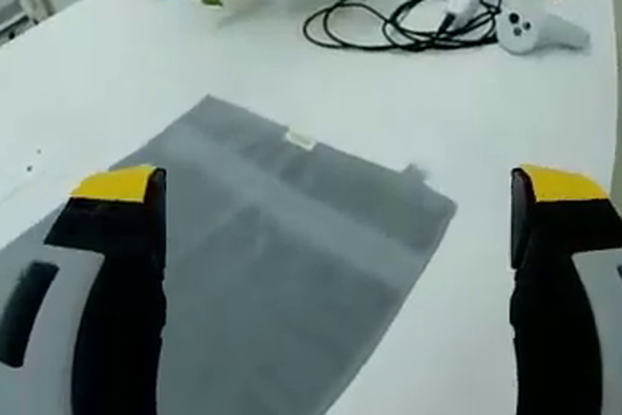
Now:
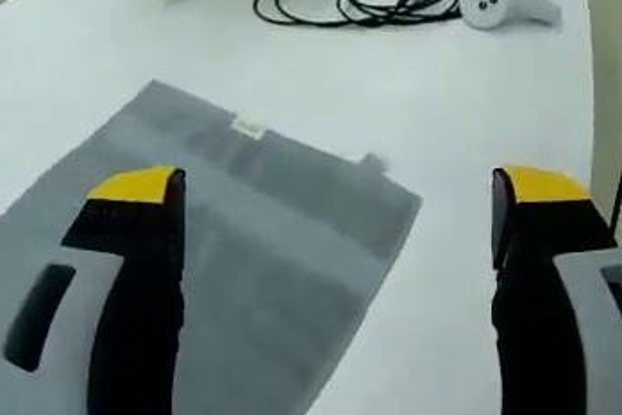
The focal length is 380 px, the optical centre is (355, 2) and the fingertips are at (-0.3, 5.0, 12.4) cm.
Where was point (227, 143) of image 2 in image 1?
[279, 153]
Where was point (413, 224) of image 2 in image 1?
[448, 227]
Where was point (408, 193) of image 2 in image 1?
[445, 199]
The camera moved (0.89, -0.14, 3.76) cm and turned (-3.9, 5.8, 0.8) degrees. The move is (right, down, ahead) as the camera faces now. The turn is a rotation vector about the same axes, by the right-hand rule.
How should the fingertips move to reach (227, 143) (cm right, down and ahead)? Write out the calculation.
In image 1: (279, 153)
Lens distortion: too large to triangulate
Depth by eye ≈ 33.6 cm
Right of the camera ≈ -12.3 cm
Down from the camera ≈ 13.8 cm
From the fingertips = (right, down, depth) - fingertips = (-12.3, 13.8, 33.6) - (-0.3, 5.0, 12.4) = (-12.0, 8.8, 21.2) cm
If I closed now, would that point be between the fingertips? no
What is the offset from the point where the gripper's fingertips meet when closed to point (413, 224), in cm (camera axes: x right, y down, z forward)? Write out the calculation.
In image 1: (448, 227)
Lens distortion: too large to triangulate
Depth by eye ≈ 25.4 cm
Right of the camera ≈ 4.5 cm
Down from the camera ≈ 17.1 cm
From the fingertips = (right, down, depth) - fingertips = (4.5, 17.1, 25.4) - (-0.3, 5.0, 12.4) = (4.8, 12.1, 13.0) cm
If I closed now, would that point be between the fingertips? no
